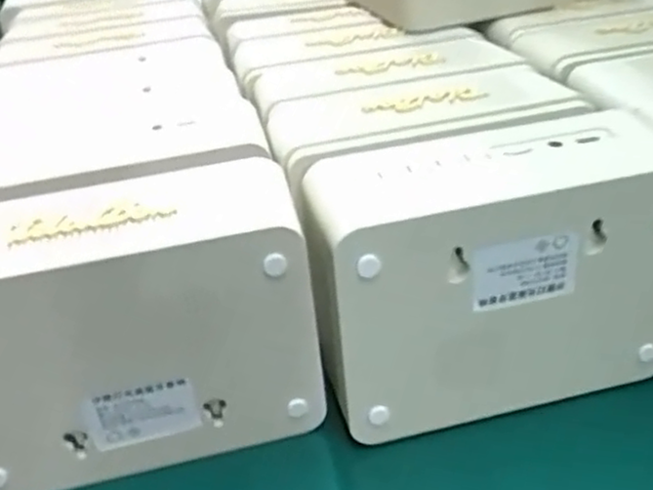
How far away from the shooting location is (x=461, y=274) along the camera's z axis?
255 millimetres

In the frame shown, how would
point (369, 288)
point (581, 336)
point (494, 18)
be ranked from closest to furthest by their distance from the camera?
1. point (369, 288)
2. point (581, 336)
3. point (494, 18)

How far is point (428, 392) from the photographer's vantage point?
0.281m

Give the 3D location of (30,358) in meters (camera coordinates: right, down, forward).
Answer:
(-0.102, 0.039, 0.254)

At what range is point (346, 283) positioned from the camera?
24.5 centimetres

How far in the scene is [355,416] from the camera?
281 mm

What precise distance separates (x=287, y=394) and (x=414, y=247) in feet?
0.280

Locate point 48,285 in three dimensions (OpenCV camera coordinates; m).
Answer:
(-0.090, 0.013, 0.239)

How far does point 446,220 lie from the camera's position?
0.791ft

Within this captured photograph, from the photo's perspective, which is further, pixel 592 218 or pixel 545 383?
pixel 545 383

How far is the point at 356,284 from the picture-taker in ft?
0.806

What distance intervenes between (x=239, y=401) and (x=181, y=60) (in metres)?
0.211

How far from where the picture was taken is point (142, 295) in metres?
0.248

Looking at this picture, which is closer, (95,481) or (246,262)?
(246,262)

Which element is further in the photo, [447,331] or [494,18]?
[494,18]

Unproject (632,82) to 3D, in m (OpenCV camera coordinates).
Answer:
(0.133, -0.071, 0.312)

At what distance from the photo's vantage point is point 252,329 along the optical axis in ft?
0.875

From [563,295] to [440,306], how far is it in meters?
0.049

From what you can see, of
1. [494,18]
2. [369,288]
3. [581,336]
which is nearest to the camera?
[369,288]

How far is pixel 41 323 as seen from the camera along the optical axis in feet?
0.809

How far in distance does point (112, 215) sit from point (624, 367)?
0.209 metres

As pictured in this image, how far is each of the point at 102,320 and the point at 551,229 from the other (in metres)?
0.158

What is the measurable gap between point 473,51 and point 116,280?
0.226 metres
